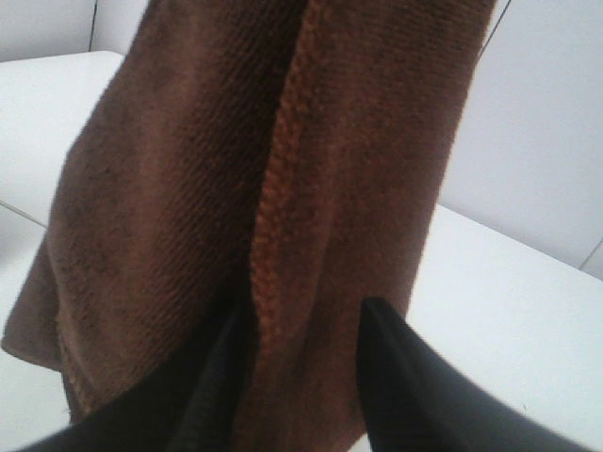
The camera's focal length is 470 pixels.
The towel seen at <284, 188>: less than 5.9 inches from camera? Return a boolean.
True
